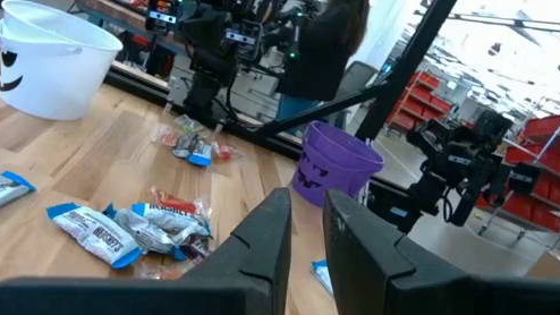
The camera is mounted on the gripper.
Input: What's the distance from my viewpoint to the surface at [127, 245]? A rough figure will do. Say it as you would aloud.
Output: Thirty-three centimetres.
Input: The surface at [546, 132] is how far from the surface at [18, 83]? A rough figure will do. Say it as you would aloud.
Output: Four hundred seventy-two centimetres.
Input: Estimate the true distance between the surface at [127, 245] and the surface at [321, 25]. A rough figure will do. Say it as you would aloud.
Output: One hundred eighty-five centimetres.
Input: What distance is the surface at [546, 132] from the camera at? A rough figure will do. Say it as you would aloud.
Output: Three hundred ninety-two centimetres.
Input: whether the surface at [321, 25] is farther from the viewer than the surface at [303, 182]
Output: Yes.
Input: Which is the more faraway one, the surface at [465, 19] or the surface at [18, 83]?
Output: The surface at [465, 19].
